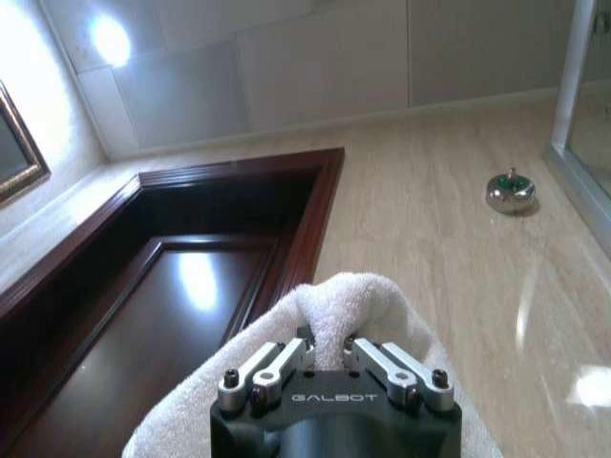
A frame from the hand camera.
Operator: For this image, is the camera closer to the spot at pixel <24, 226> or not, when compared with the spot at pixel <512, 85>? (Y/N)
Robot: N.
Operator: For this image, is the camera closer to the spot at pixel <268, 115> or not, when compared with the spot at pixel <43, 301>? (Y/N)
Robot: N.
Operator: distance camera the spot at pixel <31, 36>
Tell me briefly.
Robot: 1237mm.
